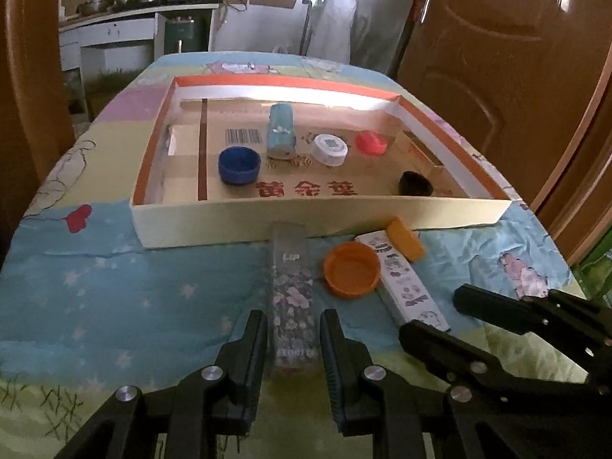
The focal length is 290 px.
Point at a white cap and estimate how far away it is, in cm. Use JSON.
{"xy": [328, 149], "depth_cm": 22.1}
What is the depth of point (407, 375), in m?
0.13
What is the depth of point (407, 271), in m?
0.16
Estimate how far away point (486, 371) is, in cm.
8.3
